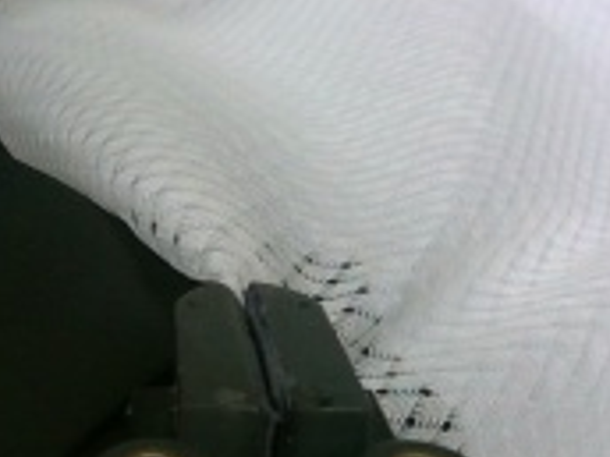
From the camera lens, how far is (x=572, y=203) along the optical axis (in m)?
0.279

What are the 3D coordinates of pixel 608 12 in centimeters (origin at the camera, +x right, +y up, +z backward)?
(11.7, 8.4, -33.6)

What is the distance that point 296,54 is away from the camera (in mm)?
297

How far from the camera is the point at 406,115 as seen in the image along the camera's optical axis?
0.934 ft

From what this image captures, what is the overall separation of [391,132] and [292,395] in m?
0.209

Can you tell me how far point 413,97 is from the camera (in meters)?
0.290

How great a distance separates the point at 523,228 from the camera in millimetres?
269

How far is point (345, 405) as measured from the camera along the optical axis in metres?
0.078

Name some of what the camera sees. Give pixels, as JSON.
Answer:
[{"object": "white mesh", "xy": [576, 232]}]

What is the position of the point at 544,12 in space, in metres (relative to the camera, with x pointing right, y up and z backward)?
(0.092, 0.084, -0.331)

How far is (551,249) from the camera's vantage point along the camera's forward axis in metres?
0.266

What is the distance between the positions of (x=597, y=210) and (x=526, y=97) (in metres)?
0.049

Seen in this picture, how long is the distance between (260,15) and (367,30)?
4.1cm

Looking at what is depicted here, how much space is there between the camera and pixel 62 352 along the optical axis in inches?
4.88
